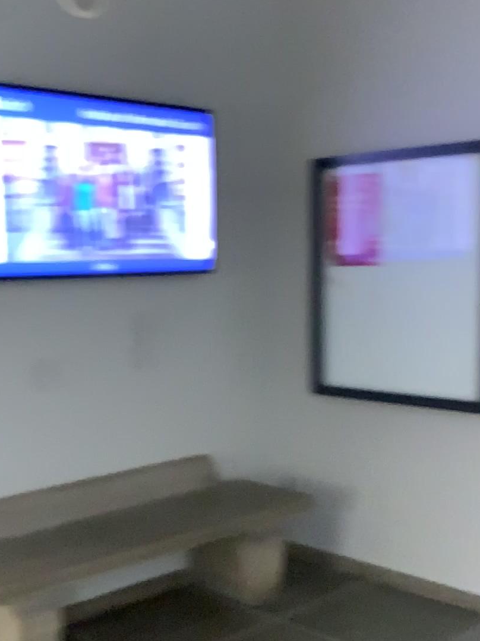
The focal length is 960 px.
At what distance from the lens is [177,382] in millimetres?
4443

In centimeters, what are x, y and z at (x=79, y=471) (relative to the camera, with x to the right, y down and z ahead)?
(-69, 64, 406)

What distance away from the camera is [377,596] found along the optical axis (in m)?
4.28

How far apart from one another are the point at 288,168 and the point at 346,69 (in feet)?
1.86

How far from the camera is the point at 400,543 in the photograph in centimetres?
446

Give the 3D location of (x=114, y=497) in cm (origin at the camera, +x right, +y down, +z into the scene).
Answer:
(-54, 76, 408)

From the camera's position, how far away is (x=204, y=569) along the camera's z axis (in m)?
4.32

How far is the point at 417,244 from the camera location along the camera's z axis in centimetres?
430

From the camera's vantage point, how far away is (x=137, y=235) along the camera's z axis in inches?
163

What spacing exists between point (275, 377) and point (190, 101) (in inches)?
56.1

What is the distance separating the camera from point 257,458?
191 inches

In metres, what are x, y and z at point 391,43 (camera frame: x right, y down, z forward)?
(0.67, -1.22, 4.34)

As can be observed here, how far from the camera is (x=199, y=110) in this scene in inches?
174

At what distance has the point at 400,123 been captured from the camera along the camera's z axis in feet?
14.2
